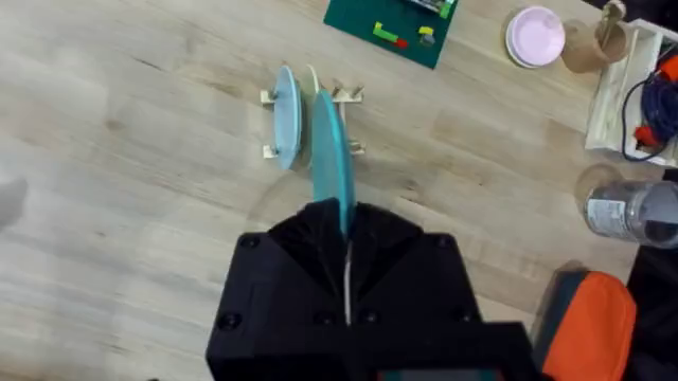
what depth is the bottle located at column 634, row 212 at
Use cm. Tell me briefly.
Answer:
The camera is 49.5 cm from the bottle located at column 634, row 212.
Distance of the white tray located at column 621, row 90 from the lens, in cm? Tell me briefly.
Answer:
That's 54.9 cm.
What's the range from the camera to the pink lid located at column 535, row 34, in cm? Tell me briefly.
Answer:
Looks like 53.7 cm.
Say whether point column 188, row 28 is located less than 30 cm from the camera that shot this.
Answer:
nope
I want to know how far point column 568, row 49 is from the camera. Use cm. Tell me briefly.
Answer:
Approximately 54.5 cm.
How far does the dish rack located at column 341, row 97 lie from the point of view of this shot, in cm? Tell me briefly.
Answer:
About 49.2 cm from the camera.
